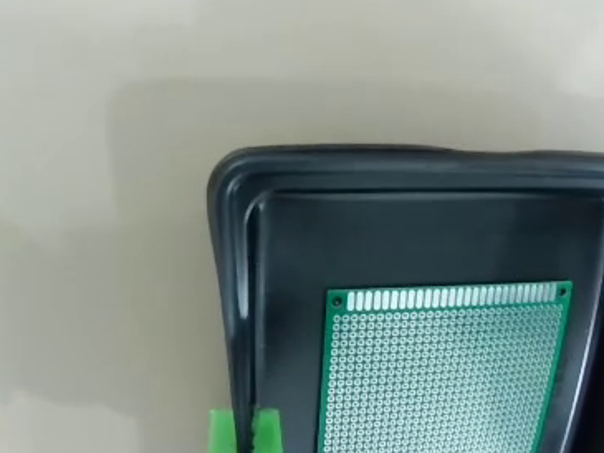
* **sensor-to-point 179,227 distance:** 6 inches
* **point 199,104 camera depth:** 6 inches
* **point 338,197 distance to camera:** 6 inches
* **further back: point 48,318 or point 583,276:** point 583,276
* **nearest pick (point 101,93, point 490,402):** point 101,93
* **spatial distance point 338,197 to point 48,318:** 3 inches
